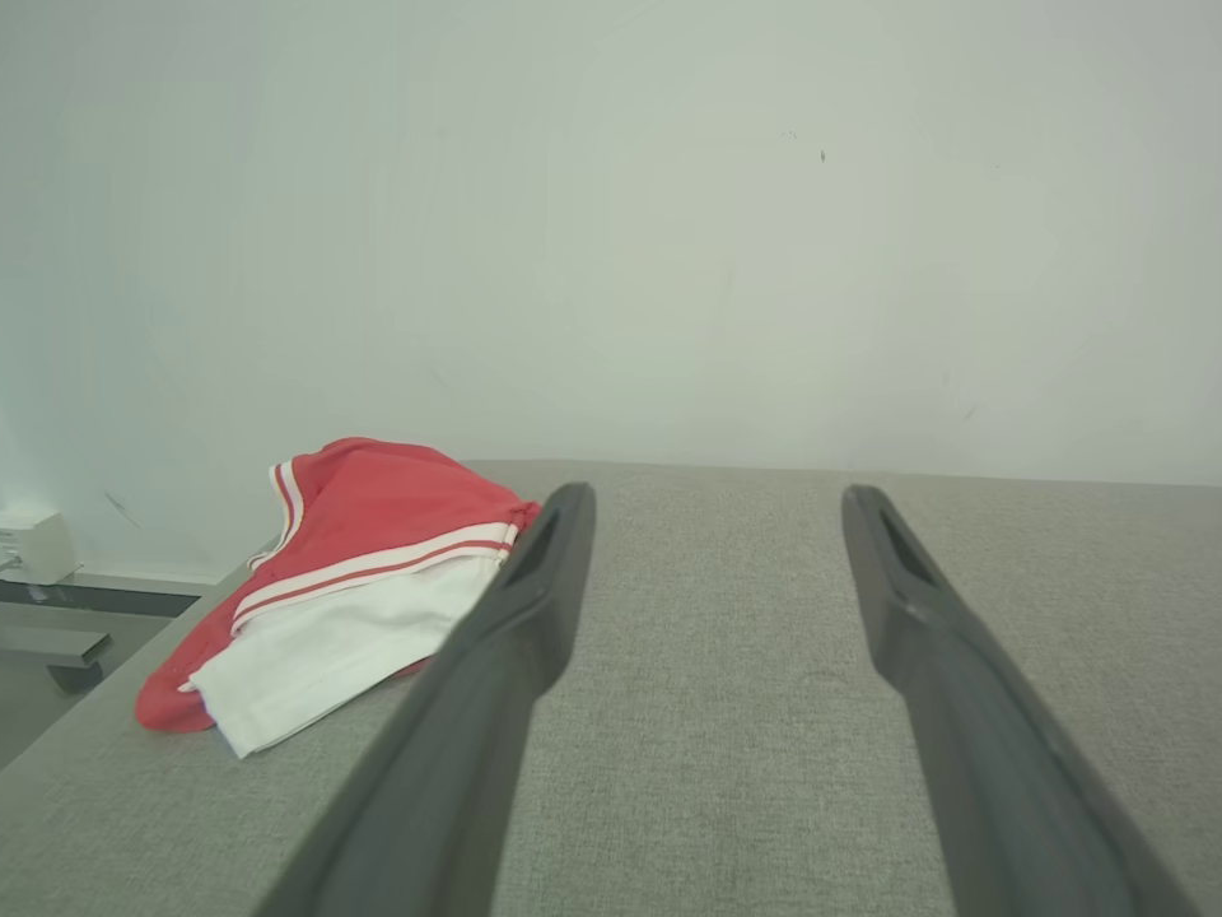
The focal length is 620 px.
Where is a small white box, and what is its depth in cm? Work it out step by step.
Location: (27, 541)
Edges: (13, 505), (49, 585)
Apparent size = √((49 - 13)² + (585 - 505)²) = 88 px
Real size ≈ 11.7 cm
Distance = focal length · real size / apparent size = 620 · 11.7 / 88 = 82.4 cm
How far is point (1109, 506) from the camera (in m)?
0.453
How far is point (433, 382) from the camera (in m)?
0.677
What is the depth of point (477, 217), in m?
0.608
